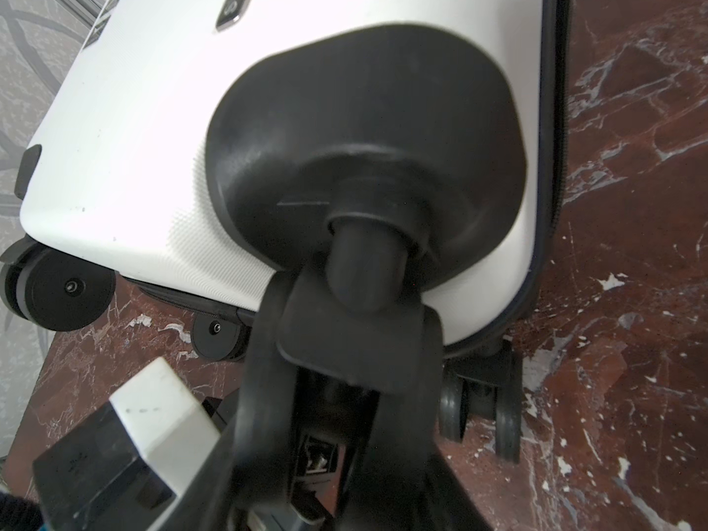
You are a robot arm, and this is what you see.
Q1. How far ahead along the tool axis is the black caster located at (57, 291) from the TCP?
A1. 12.8 centimetres.

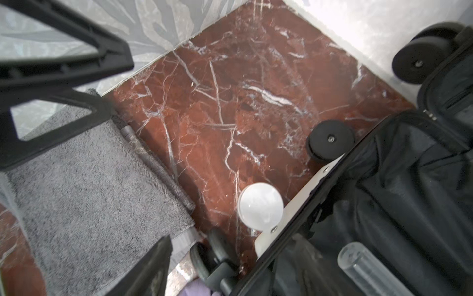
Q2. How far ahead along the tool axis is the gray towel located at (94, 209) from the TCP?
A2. 12.4 centimetres.

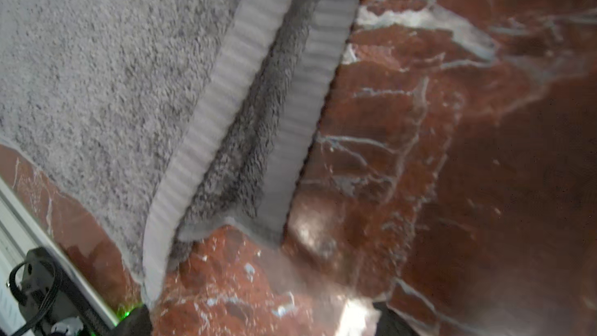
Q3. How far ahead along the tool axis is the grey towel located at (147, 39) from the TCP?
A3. 7.3 centimetres.

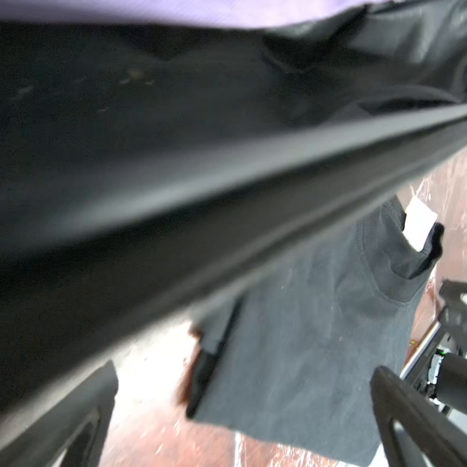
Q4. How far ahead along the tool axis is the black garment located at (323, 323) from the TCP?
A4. 7.6 centimetres.

